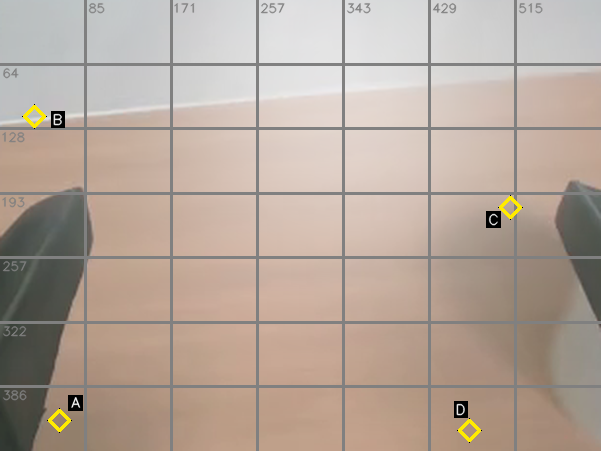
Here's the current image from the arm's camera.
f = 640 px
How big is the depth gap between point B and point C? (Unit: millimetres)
Approx. 160 millimetres
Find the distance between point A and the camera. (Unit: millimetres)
Approx. 488 millimetres
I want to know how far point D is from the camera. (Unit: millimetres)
Approx. 482 millimetres
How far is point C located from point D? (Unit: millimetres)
Approx. 288 millimetres
